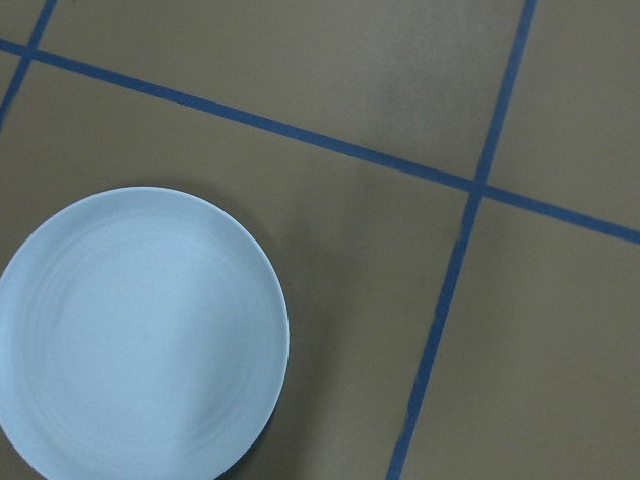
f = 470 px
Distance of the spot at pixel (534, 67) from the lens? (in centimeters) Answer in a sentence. The z-distance from the camera to the spot at pixel (534, 67) is 39.4 centimeters.
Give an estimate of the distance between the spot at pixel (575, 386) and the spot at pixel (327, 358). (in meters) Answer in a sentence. The spot at pixel (575, 386) and the spot at pixel (327, 358) are 0.191 meters apart.
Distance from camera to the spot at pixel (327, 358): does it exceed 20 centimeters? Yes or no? yes
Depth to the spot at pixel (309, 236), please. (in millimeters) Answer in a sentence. Looking through the camera, the spot at pixel (309, 236) is about 381 millimeters away.
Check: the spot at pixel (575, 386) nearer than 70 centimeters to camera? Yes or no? yes
